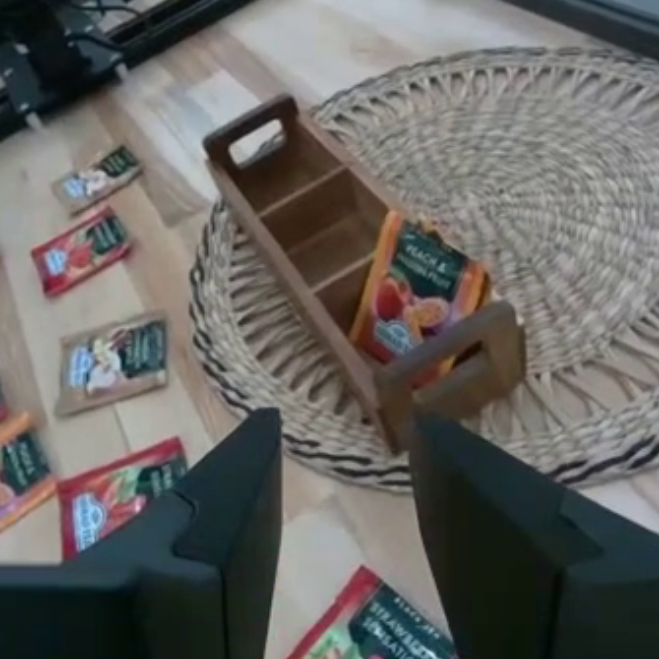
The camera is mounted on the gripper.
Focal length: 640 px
Question: In the approach direction, what's the distance between the fingertips and the orange tea sachet @ column 425, row 288?
Answer: Approx. 201 mm

Question: Lateral offset, tool tip to the orange tea sachet @ column 425, row 288?
Answer: Right 58 mm

